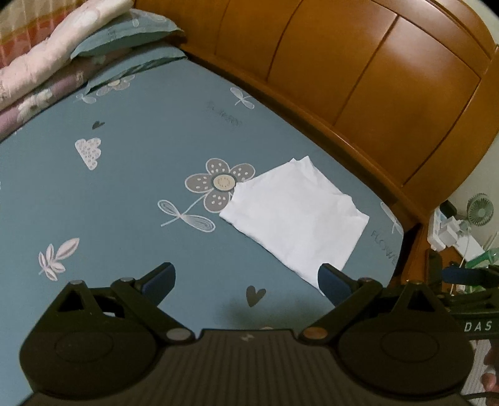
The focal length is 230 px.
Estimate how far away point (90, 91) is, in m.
0.627
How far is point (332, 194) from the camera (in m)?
0.539
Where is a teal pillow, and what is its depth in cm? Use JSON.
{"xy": [151, 55], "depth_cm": 71.9}
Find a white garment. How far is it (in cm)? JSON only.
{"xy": [290, 209], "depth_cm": 51.6}
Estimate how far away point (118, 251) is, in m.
0.401
